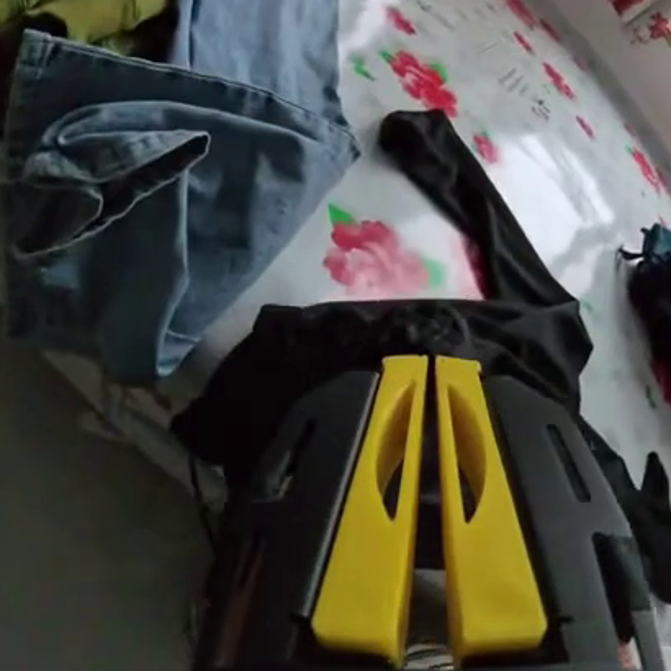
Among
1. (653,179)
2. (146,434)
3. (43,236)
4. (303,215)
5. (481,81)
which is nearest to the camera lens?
(43,236)

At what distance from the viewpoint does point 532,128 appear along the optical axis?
3.162ft

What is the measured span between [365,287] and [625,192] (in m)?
1.188

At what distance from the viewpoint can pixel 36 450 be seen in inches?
39.42

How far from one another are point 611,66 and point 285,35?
1.942m

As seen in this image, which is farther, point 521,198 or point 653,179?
point 653,179

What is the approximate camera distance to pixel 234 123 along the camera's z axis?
0.358 m

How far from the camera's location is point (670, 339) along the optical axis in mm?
861

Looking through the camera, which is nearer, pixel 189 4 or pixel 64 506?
pixel 189 4

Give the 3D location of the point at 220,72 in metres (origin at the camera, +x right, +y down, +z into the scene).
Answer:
(-0.124, -0.258, 0.417)

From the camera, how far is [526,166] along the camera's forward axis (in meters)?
0.851

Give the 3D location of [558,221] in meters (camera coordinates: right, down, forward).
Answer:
(0.438, -0.235, 0.829)

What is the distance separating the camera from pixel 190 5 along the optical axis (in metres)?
0.367

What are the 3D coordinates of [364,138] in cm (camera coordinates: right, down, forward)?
(3.1, -26.8, 59.7)

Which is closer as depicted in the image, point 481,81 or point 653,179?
point 481,81

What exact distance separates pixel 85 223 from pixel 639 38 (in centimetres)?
225.9

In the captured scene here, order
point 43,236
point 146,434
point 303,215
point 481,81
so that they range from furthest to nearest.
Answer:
point 481,81
point 146,434
point 303,215
point 43,236

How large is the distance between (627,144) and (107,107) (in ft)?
6.078

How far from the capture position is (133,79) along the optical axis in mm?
308

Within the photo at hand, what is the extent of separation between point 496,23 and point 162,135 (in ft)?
4.379

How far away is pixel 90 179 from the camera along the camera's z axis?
27.6 centimetres

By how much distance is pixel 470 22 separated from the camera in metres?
1.050

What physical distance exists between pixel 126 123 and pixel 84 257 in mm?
101
